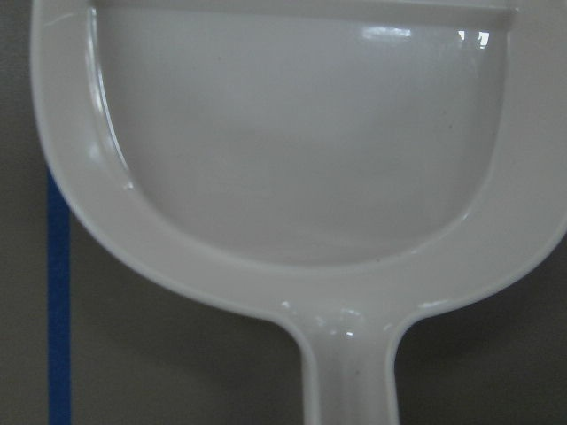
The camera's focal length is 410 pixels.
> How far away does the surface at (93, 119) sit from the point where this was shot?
around 19.0 cm
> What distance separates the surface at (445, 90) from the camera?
around 20.5 cm
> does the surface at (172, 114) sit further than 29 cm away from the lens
no
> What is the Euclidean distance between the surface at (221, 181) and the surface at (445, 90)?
around 11.9 cm
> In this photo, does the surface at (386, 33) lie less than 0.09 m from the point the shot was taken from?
no
